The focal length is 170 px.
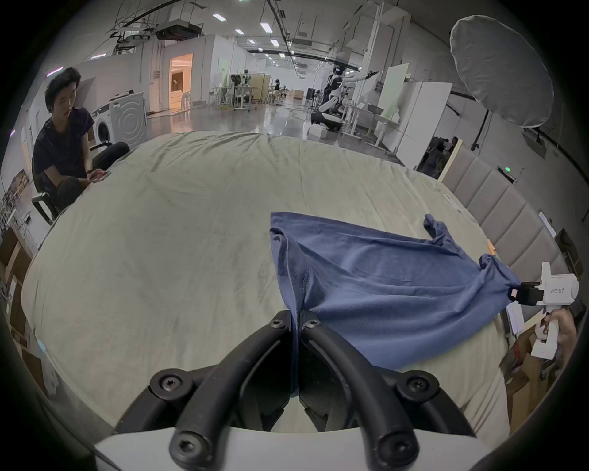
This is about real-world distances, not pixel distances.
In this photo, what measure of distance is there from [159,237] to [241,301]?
8.49 inches

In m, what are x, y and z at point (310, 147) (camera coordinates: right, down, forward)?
(0.078, -0.425, 0.768)

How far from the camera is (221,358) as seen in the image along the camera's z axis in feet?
0.581

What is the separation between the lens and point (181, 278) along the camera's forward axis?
0.786 ft

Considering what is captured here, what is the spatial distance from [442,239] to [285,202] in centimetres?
46.8

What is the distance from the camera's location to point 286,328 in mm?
86

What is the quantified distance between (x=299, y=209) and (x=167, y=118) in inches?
228.19

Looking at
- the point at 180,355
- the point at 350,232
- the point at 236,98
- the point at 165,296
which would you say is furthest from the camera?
the point at 236,98

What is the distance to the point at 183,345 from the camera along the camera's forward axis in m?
0.174

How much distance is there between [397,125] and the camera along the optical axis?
2833 millimetres

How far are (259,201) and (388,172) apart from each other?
0.701 meters

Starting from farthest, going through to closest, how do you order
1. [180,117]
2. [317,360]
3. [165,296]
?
[180,117] → [165,296] → [317,360]

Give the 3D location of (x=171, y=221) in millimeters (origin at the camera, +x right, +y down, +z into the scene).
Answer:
(-264, -32, 316)

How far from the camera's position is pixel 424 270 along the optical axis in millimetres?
317

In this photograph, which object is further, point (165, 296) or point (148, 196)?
point (148, 196)

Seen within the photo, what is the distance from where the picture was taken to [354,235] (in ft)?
1.108

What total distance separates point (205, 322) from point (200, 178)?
397mm

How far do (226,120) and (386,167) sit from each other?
149.12 inches

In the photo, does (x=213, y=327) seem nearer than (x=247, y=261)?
Yes

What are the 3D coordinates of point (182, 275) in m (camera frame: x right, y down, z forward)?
(-0.184, 0.065, 0.243)

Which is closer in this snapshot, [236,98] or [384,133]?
[384,133]

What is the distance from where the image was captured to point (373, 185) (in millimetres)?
599

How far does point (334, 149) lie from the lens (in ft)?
2.686
